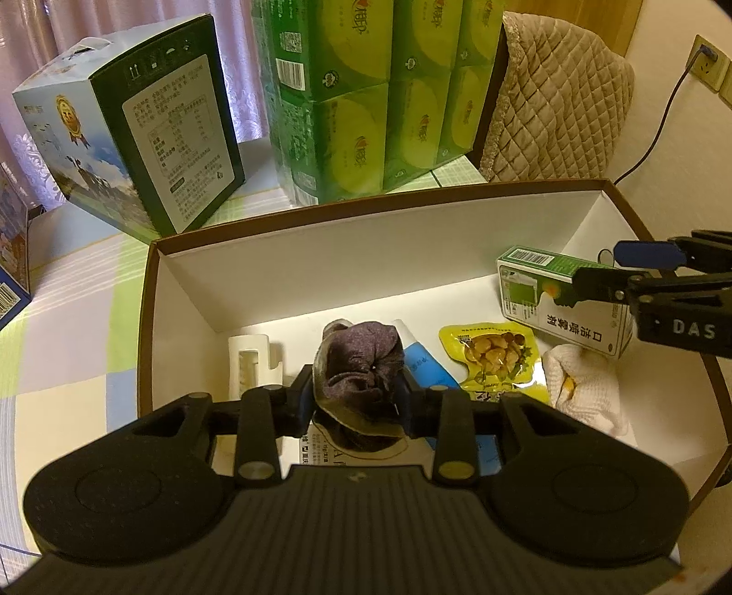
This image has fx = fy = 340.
Query: What's the depth to the spot at pixel (432,78)?
Result: 27.5 centimeters
Query: What's the depth to the spot at pixel (485,367)?
Result: 24.3 centimeters
Query: What's the depth to the spot at pixel (263,341)?
Result: 23.7 centimeters
Query: What's the depth to the spot at pixel (178,105)?
Result: 22.4 centimeters
Query: What's the depth to the spot at pixel (129,201)?
Result: 24.8 centimeters
Query: What's the depth to the spot at pixel (83,308)?
Result: 27.2 centimeters
